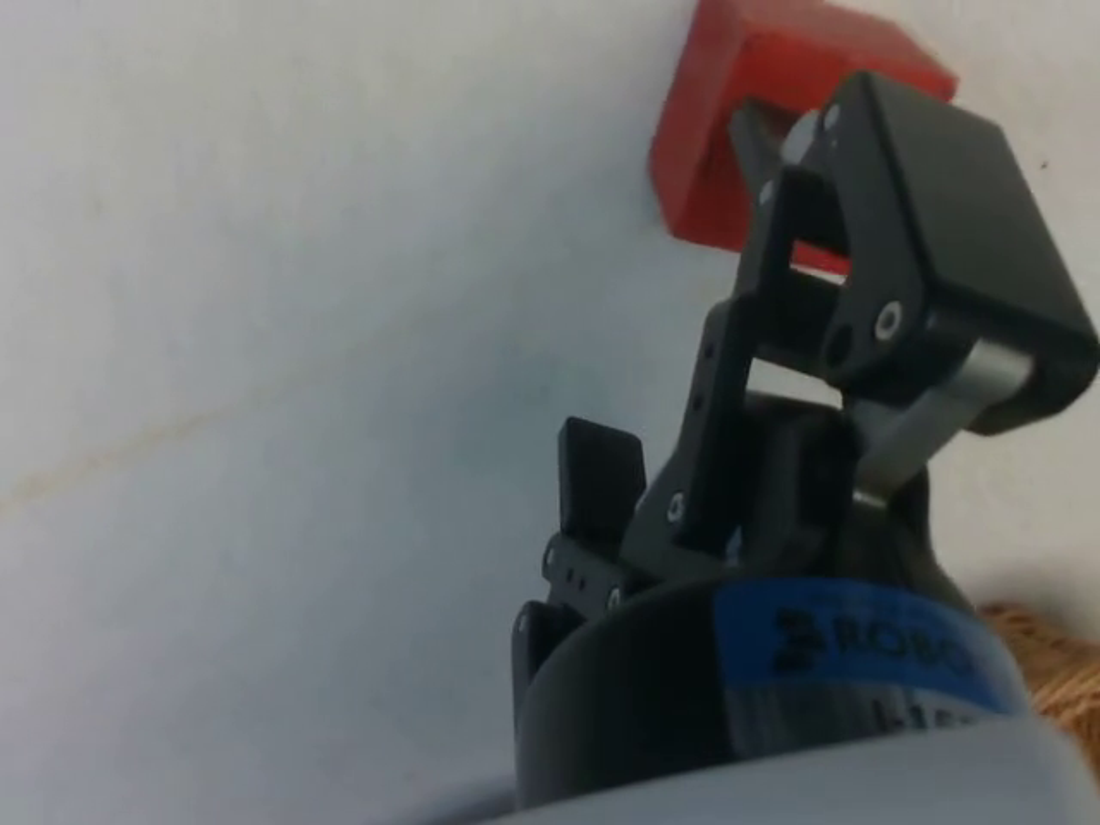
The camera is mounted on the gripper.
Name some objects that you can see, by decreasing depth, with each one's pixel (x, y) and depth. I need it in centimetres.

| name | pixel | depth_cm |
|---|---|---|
| brown wicker basket | [1061, 671] | 32.4 |
| red block | [789, 55] | 21.7 |

